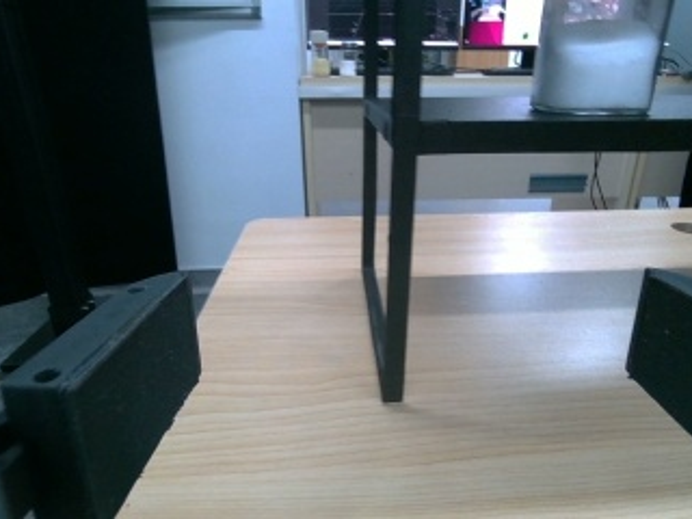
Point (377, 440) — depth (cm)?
~25.6 cm.
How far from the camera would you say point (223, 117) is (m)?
~1.554 m.
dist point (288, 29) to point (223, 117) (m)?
~0.348 m.
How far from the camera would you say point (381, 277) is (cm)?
~41.1 cm.
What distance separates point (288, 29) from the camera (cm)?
~147.3 cm.
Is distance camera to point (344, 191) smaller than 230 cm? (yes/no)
Yes.
